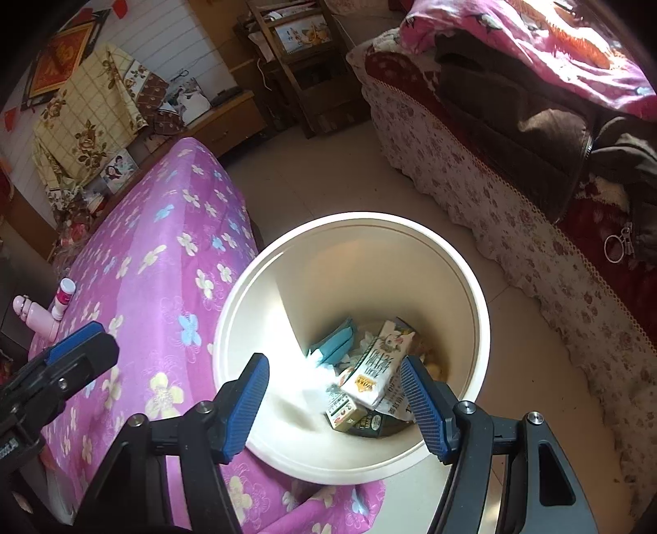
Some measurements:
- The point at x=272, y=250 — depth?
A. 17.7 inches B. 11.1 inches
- B. 11.1 inches
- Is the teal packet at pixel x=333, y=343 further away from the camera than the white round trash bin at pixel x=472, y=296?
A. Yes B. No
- A. Yes
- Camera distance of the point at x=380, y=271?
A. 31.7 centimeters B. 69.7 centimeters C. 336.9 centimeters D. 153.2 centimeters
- A. 31.7 centimeters
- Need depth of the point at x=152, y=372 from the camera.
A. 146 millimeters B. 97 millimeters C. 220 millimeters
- A. 146 millimeters
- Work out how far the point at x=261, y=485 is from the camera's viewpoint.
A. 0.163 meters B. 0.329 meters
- A. 0.163 meters
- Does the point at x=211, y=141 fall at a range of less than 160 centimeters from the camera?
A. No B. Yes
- B. Yes
